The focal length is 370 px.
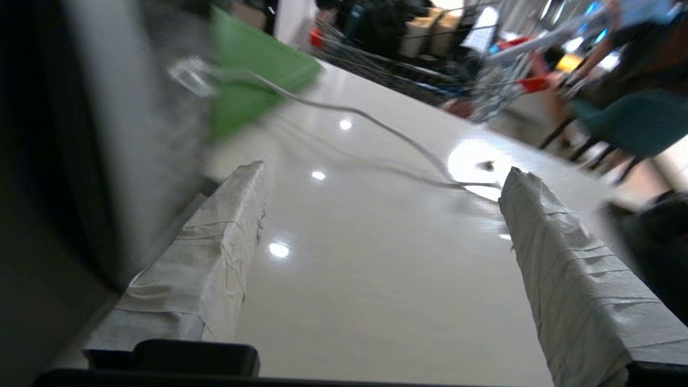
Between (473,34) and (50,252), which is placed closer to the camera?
(50,252)

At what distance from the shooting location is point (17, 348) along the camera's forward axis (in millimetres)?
179

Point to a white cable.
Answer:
(382, 127)

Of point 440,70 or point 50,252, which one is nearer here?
point 50,252

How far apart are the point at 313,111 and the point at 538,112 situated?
2198 millimetres

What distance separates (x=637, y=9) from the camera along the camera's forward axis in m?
1.050

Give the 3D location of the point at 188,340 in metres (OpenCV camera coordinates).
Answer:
(-0.030, 0.028, 0.070)

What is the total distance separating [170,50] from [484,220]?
0.453 meters

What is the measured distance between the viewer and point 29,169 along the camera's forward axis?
14.9 cm

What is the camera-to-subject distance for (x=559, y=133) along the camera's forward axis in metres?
2.081

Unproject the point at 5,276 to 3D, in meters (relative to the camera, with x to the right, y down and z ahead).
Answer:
(-0.148, 0.036, 0.161)

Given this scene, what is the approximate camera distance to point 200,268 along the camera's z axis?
83mm

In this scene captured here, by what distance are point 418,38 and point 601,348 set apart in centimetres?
114.6

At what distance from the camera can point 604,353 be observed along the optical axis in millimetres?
73

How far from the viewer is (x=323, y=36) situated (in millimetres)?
1154

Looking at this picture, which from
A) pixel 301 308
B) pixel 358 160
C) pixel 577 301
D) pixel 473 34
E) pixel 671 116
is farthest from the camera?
pixel 671 116

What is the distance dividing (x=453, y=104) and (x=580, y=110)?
3.760 feet

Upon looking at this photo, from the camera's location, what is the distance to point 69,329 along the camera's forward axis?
0.206m
